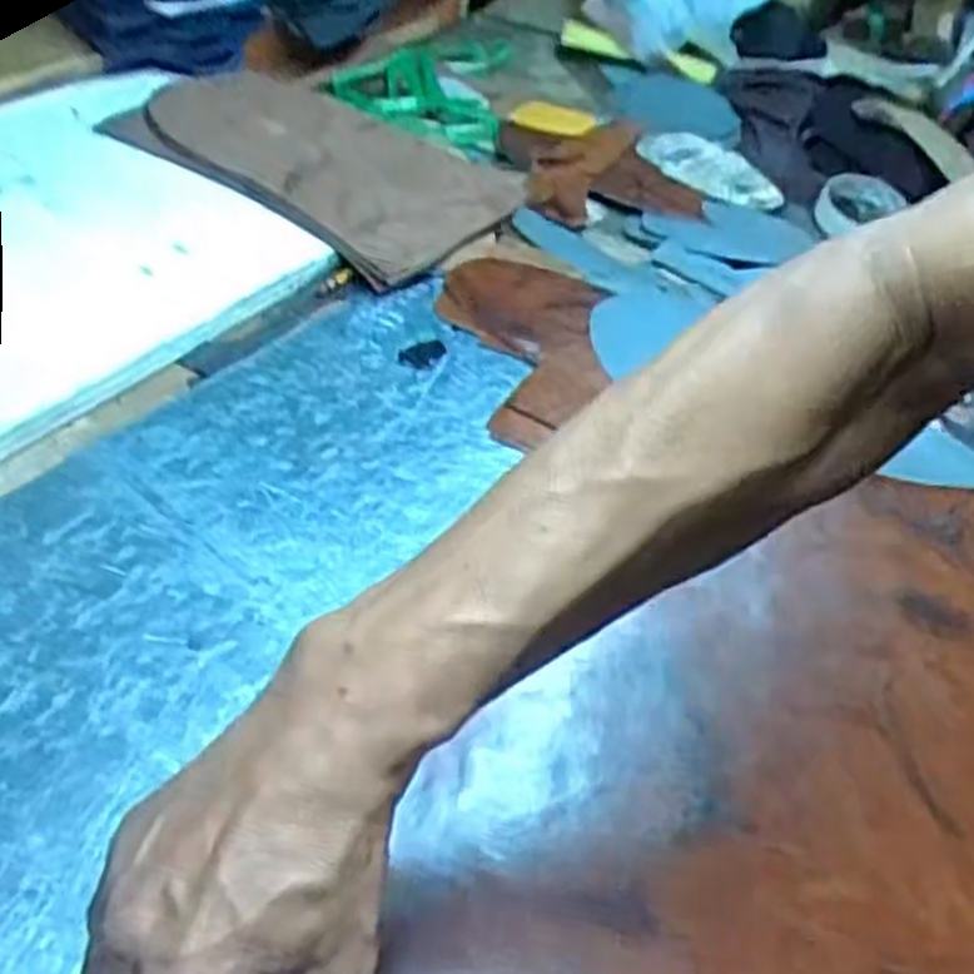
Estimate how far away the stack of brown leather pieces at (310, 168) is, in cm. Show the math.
Edge pixels: (96, 128), (524, 195)
Actual span ≈ 36.1 cm
Span in the image = √((524 - 96)² + (195 - 128)²) = 433 px
Focal length ≈ 980 px
Depth = focal length · actual span / span in the image = 980 · 36.1 / 433 = 81.7 cm
